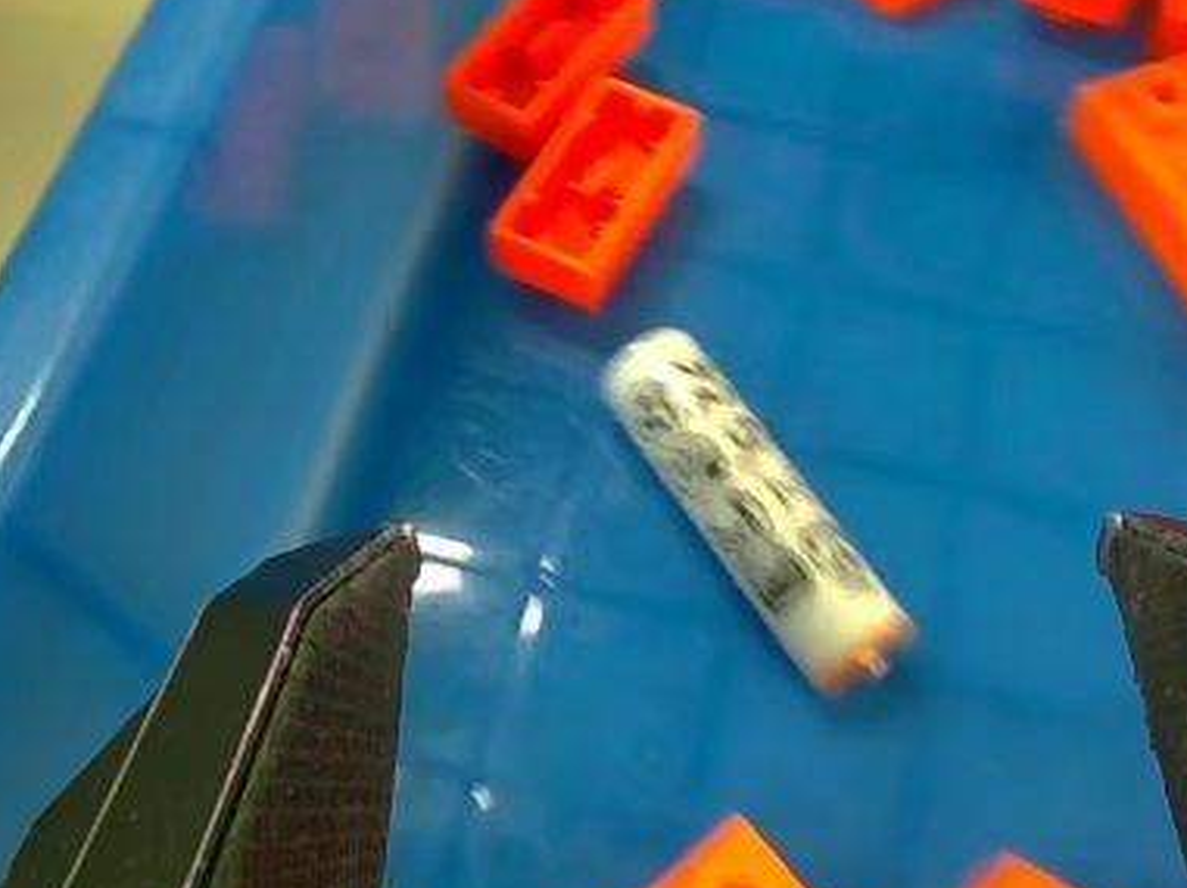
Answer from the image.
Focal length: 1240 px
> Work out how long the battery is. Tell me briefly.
0.05 meters, roughly.
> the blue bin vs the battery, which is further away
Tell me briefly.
My answer is the battery.
